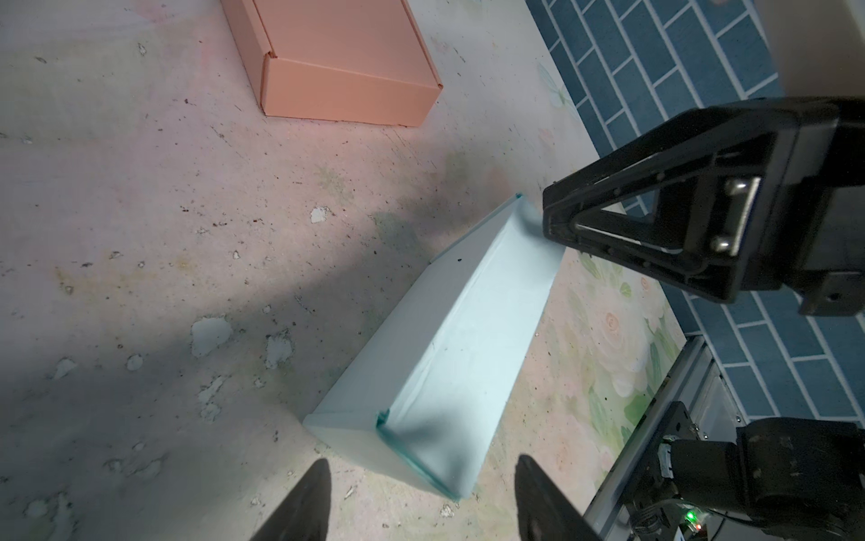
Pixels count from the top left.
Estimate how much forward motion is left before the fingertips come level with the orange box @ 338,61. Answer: 20.2 centimeters
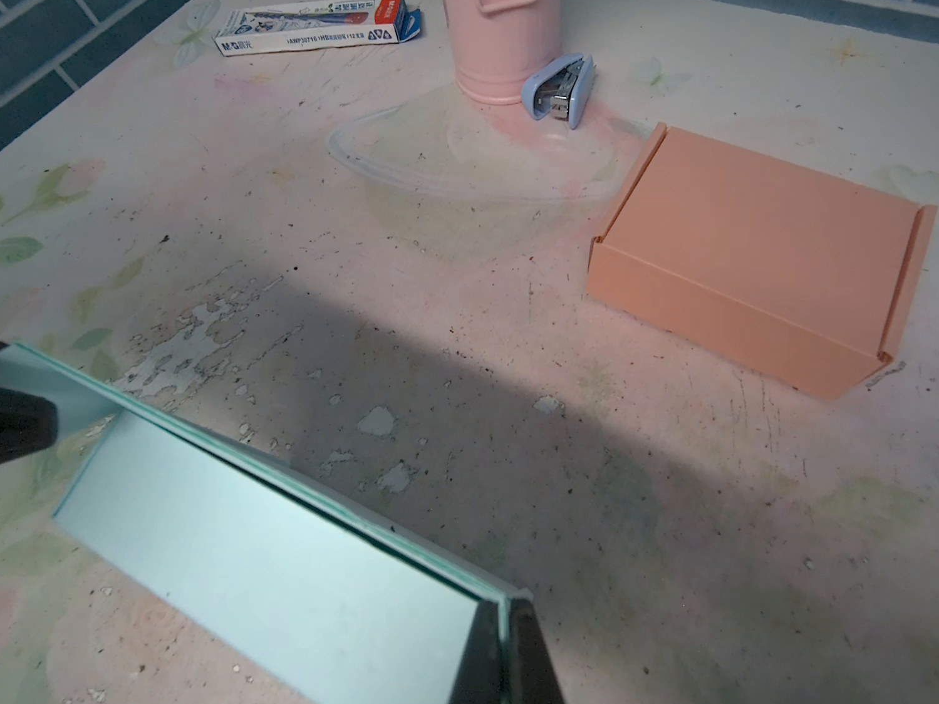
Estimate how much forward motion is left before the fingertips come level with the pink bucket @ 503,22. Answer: 32.0 centimeters
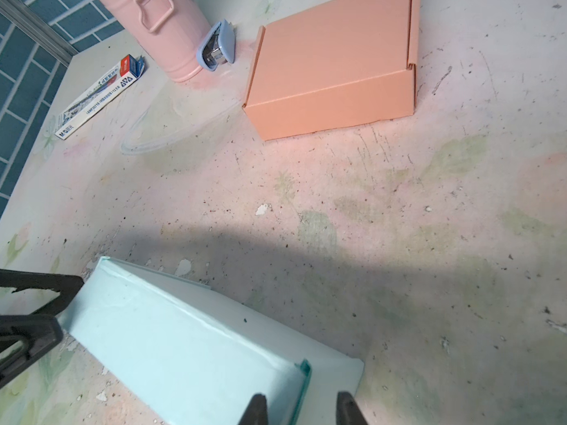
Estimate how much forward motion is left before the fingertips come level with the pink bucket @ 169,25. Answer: 36.0 centimeters
